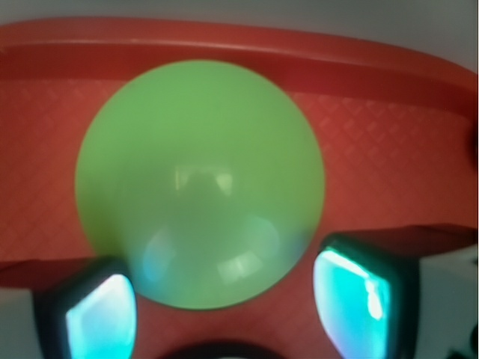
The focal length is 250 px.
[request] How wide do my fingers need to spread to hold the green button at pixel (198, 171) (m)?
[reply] 0.07 metres
